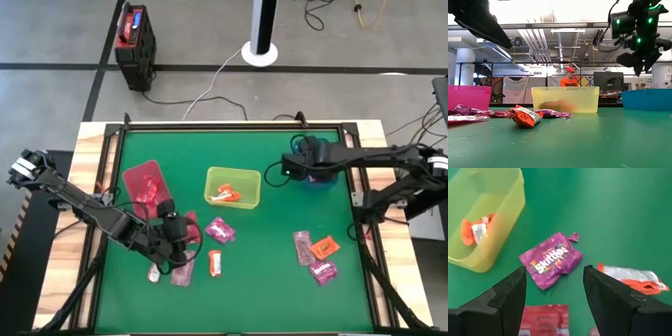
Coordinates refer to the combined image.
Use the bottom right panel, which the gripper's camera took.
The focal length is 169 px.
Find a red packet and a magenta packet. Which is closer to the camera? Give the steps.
Red packet: at (546, 318), depth ≈ 21.7 cm
Magenta packet: at (551, 259), depth ≈ 25.0 cm
Compare the depths: 21.7 < 25.0
Closer to the camera: red packet
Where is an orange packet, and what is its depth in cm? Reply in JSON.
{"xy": [477, 229], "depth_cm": 27.3}
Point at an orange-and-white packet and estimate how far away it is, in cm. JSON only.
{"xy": [632, 277], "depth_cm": 21.3}
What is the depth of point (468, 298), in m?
0.25
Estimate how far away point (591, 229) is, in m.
0.28
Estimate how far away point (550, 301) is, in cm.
23.2
